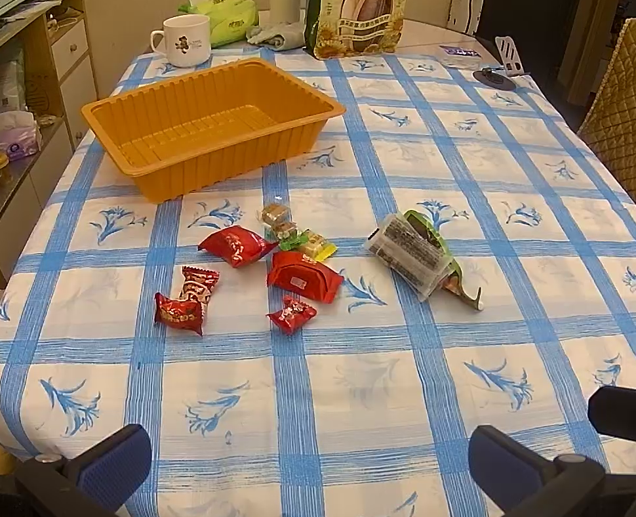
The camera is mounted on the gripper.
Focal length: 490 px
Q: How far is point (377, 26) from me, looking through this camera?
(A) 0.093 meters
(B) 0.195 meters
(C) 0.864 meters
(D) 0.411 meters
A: (C) 0.864 meters
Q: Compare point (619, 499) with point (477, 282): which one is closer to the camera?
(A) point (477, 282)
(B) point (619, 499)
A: (B) point (619, 499)
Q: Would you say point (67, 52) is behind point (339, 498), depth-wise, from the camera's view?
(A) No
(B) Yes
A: (B) Yes
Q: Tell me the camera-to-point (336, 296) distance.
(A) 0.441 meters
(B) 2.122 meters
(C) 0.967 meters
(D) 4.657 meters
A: (A) 0.441 meters
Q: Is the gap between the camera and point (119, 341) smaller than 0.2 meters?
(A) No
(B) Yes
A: (A) No
